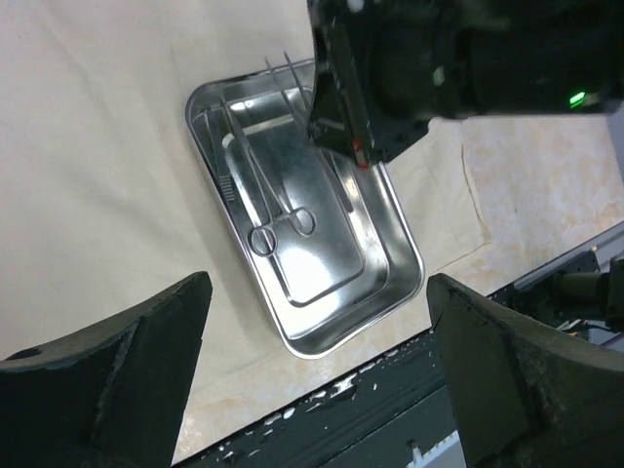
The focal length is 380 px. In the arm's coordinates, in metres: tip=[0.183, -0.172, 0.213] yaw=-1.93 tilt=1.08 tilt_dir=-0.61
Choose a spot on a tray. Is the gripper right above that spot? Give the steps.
Tray: pixel (317, 223)
Spot straight below the gripper: (224, 289)
Offset right in the image: about 0.087 m
Offset up in the image: about 0.065 m
Image right, in the arm's axes = (cos(yaw), sin(yaw)) = (cos(-1.93), sin(-1.93)) = (-0.352, -0.936)
Image up, in the arm's axes = (-sin(yaw), cos(yaw)) = (0.936, -0.352)
Move = offset right * image right + offset up * image up = 0.087 * (-0.352, -0.936) + 0.065 * (0.936, -0.352) = (0.030, -0.104) m
Target = tip + move = (0.183, -0.172) + (0.030, -0.104) = (0.213, -0.276) m
Distance to move = sqrt(0.030^2 + (-0.104)^2) = 0.108 m
Lined up (within 0.02 m)? 0.108 >= 0.02, so no
